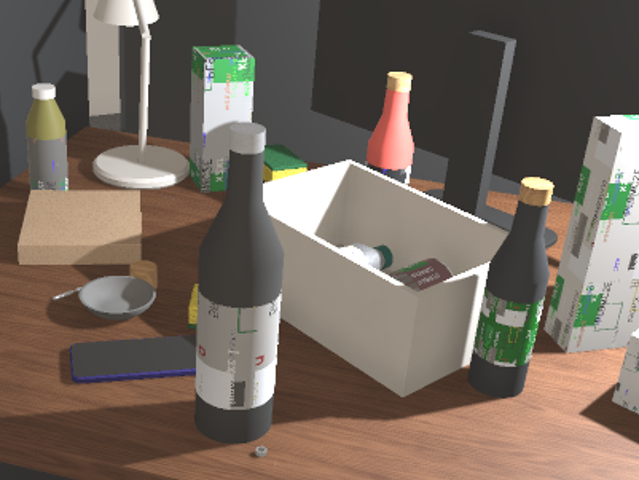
- nearer item, the bottle at (239, 302) vs the point at (394, 251): the bottle at (239, 302)
- the point at (517, 394) depth from viewpoint: 100.1 centimeters
- the point at (142, 188) z distance from camera: 139.6 centimeters
- depth to the point at (415, 260): 119.1 centimeters
